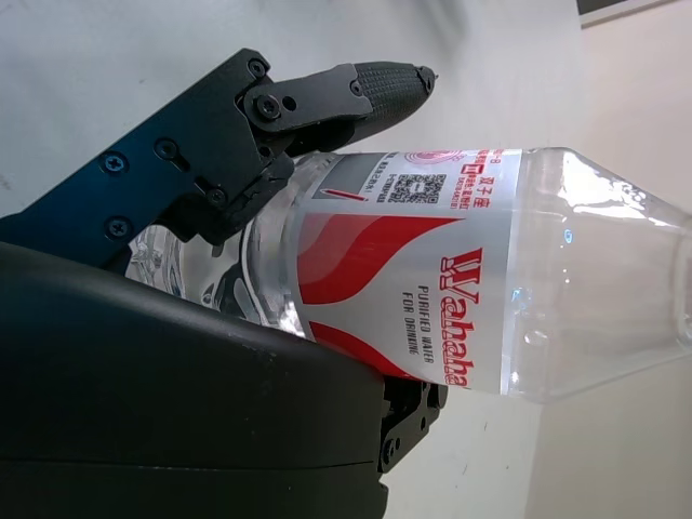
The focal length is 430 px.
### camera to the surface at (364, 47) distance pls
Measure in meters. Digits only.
0.282

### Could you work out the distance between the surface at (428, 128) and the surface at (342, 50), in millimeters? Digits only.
118

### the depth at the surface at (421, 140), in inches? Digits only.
13.7

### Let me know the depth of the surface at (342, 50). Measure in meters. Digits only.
0.264

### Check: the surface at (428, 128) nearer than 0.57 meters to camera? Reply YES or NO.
YES

